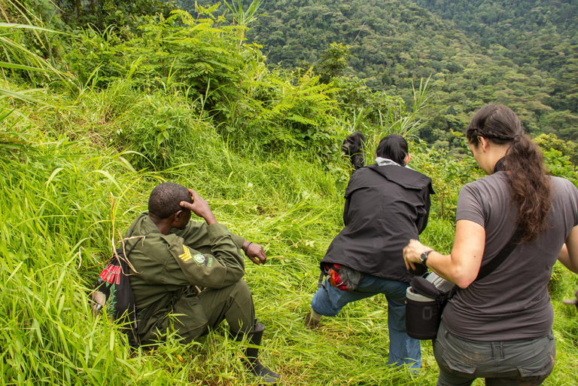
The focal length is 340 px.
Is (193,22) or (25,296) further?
(193,22)

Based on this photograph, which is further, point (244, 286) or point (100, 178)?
point (100, 178)

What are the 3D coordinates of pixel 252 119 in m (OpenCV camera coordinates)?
(-0.53, -1.08, 4.98)

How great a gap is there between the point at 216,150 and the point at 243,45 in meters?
1.68

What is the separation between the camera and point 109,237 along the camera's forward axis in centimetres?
220

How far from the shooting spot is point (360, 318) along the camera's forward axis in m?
2.92

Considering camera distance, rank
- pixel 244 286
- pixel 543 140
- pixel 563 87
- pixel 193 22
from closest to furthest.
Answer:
pixel 244 286
pixel 193 22
pixel 543 140
pixel 563 87

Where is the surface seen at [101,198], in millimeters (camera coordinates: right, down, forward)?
(-1298, 39, 2361)

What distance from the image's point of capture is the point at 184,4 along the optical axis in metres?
10.8

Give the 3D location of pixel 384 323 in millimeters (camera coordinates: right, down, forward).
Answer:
(835, 1138, 2982)

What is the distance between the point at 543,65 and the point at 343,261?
146ft

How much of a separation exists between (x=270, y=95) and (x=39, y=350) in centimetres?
448

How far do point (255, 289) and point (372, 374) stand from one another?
3.60 ft

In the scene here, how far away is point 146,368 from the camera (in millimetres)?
1634

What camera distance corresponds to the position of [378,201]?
2326mm

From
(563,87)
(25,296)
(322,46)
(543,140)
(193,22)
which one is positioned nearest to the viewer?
(25,296)

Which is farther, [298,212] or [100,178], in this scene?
[298,212]

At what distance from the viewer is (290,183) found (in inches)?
178

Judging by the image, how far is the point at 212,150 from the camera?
4305 mm

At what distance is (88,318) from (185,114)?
302 centimetres

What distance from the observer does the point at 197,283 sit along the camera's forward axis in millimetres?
1954

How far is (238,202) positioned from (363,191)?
1.76 meters

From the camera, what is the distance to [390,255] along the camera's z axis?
2221mm
